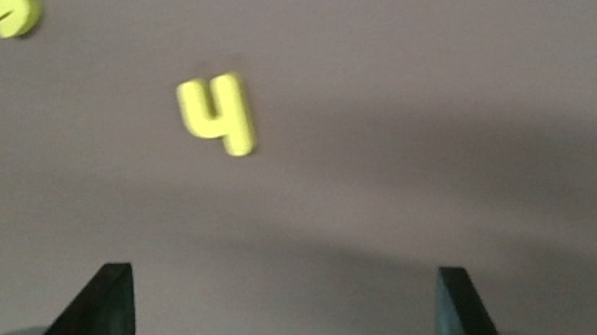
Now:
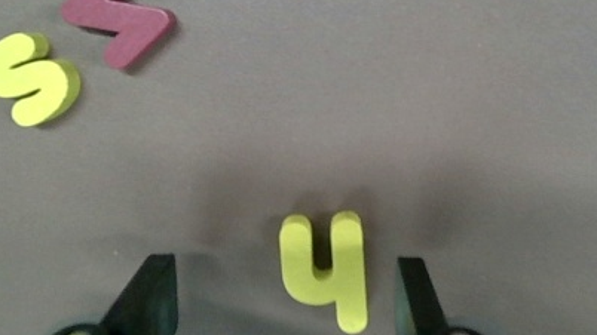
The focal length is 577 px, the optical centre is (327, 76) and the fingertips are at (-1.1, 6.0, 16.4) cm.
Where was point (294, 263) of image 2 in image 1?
[192, 110]
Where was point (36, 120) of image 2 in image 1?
[12, 32]
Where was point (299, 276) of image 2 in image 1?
[196, 119]
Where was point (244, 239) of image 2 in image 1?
[161, 100]
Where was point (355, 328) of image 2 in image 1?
[242, 151]
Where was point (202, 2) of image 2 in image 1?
out of view
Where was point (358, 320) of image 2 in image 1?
[244, 146]
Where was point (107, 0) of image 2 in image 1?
out of view
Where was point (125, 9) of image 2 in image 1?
out of view
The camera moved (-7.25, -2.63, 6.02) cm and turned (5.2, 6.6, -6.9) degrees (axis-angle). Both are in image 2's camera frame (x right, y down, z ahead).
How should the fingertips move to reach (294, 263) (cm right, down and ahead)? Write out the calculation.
In image 1: (192, 110)
Lens distortion: small
Corrected for the turn = (192, 110) rotated by (-5.2, -6.6, 6.9) degrees = (112, 144)
Parallax in x = 112 - 294 = -182 px
Pixels from centre = 112 - 327 = -215 px
Depth = (focal length · move right - pixels from centre · move ahead) / parallax = (577 · (-7.25) - (-215) · 6.02) / (-182) = (-4183.25 - (-1294.3)) / (-182) = -2888.95 / (-182) = 15.9 cm
Right of the camera = (x - centre x) · depth / focal length = (294 - 327) · 15.9 / 577 = -0.9 cm
Down from the camera = (y - centre y) · depth / focal length = (263 - 76) · 15.9 / 577 = 5.2 cm
From the fingertips = (right, down, depth) - fingertips = (-0.9, 5.2, 15.9) - (-1.1, 6.0, 16.4) = (0.2, -0.8, -0.5) cm
Between the fingers? yes
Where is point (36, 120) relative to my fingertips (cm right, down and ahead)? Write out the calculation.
In image 1: (12, 32)
Lens distortion: small
Corrected for the turn = (12, 32) rotated by (-5.2, -6.6, 6.9) degrees = (-73, 39)
Parallax in x = -73 - 36 = -109 px
Pixels from centre = -73 - 327 = -400 px
Depth = (focal length · move right - pixels from centre · move ahead) / parallax = (577 · (-7.25) - (-400) · 6.02) / (-109) = (-4183.25 - (-2408)) / (-109) = -1775.25 / (-109) = 16.3 cm
Right of the camera = (x - centre x) · depth / focal length = (36 - 327) · 16.3 / 577 = -8.2 cm
Down from the camera = (y - centre y) · depth / focal length = (120 - 76) · 16.3 / 577 = 1.2 cm
From the fingertips = (right, down, depth) - fingertips = (-8.2, 1.2, 16.3) - (-1.1, 6.0, 16.4) = (-7.1, -4.8, -0.1) cm
Between the fingers? no
